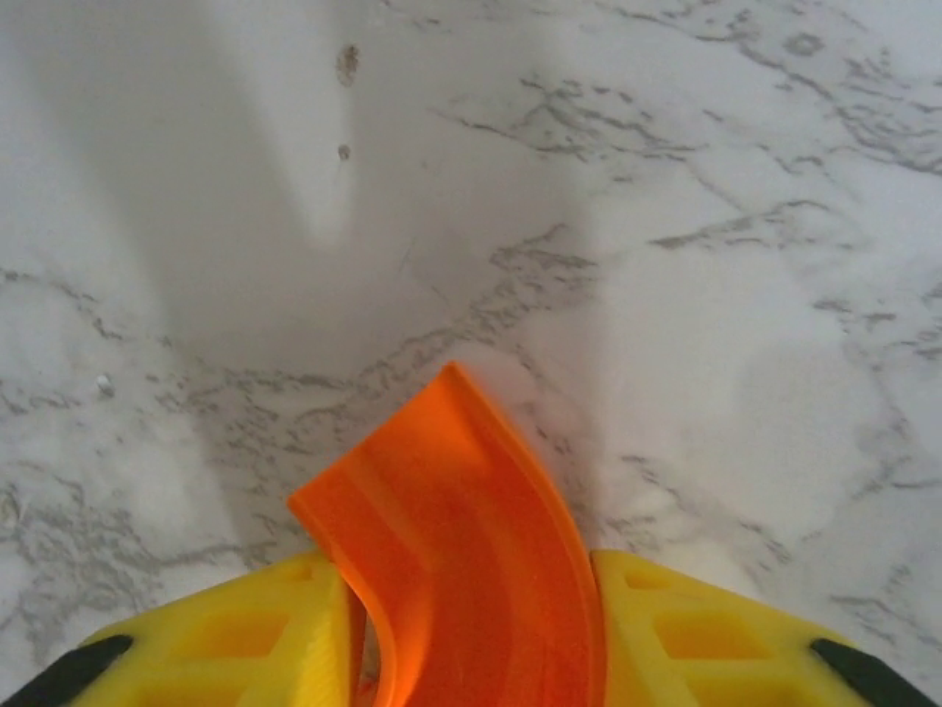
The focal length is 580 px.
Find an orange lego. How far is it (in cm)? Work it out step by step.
Pixel: (446, 526)
Edge pixels: (365, 603), (568, 516)
Apparent span = sqrt((568 - 365)^2 + (603 - 516)^2) = 221 px
Actual span: about 3.3 cm
Distance = focal length * actual span / apparent span = 580 * 3.3 / 221 = 8.7 cm
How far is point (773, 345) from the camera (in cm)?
9.6
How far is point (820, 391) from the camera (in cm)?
9.5
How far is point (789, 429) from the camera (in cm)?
9.5
